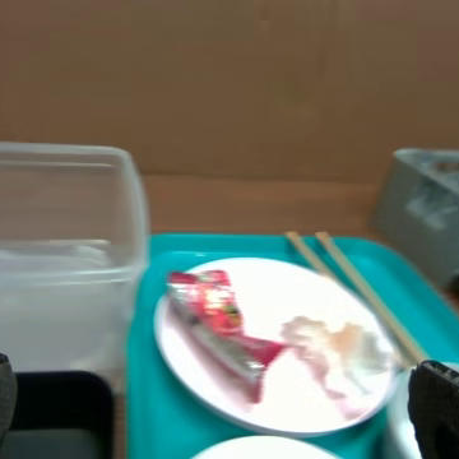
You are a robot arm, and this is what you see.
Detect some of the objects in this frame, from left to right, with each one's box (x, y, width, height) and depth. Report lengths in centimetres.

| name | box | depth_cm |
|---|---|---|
| white plate | [154, 258, 241, 179] | 38.6 |
| red candy wrapper | [168, 270, 116, 133] | 34.0 |
| crumpled clear plastic wrapper | [282, 316, 106, 96] | 28.1 |
| wooden chopstick | [286, 232, 141, 131] | 34.3 |

